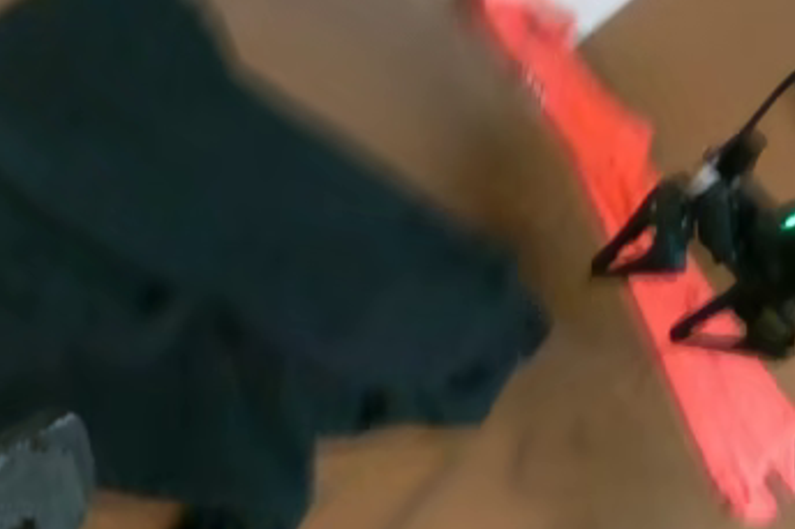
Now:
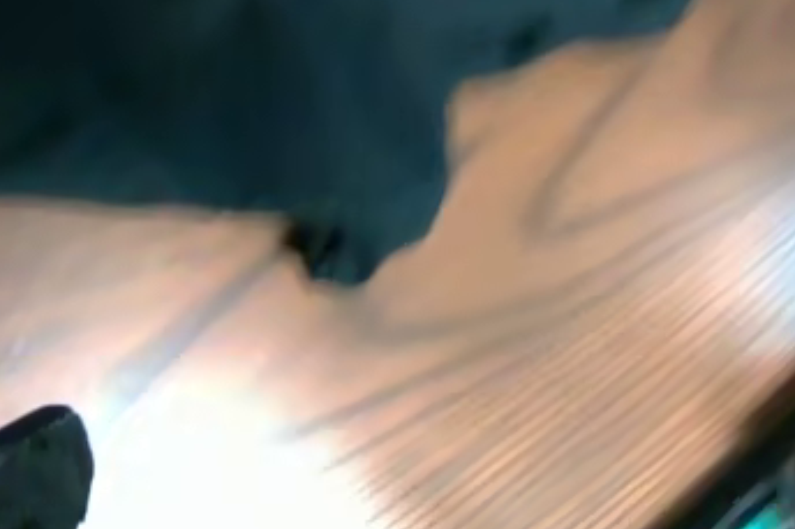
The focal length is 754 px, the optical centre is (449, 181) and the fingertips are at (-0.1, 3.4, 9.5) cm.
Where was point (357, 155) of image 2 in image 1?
[247, 463]
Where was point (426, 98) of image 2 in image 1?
[300, 434]
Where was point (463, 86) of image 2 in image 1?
[323, 444]
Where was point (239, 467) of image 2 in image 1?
out of view
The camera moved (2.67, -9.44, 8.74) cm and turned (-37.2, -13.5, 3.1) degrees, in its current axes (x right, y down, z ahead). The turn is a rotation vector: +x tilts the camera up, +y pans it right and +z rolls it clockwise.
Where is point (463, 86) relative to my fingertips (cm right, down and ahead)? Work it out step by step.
In image 1: (323, 444)
Lens distortion: small
Without the rotation = (323, 444) rotated by (37.2, 13.5, -3.1) degrees = (509, -64)
Disparity in y = -64 - 86 = -150 px
Pixels from centre = -64 - 181 = -245 px
Depth = (focal length * move down - pixels from centre * move ahead) / disparity = (754 * (-9.44) - (-245) * 8.74) / (-150) = (-7117.76 - (-2141.3)) / (-150) = -4976.46 / (-150) = 33.2 cm
Right of the camera = (x - centre x) * depth / focal length = (463 - 449) * 33.2 / 754 = 0.6 cm
Down from the camera = (y - centre y) * depth / focal length = (86 - 181) * 33.2 / 754 = -4.2 cm
From the fingertips = (right, down, depth) - fingertips = (0.6, -4.2, 33.2) - (-0.1, 3.4, 9.5) = (0.7, -7.6, 23.7) cm
Is that point where the fingertips would close? no
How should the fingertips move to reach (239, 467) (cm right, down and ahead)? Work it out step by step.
In image 1: out of view, so can't triangulate
Estimated depth ≈ 26.3 cm
Right of the camera = (x - centre x) * depth / focal length = (239 - 449) * 26.3 / 754 = -7.3 cm
Down from the camera = (y - centre y) * depth / focal length = (467 - 181) * 26.3 / 754 = 10.0 cm
From the fingertips = (right, down, depth) - fingertips = (-7.3, 10.0, 26.3) - (-0.1, 3.4, 9.5) = (-7.2, 6.6, 16.8) cm
Is that point where the fingertips would close? no
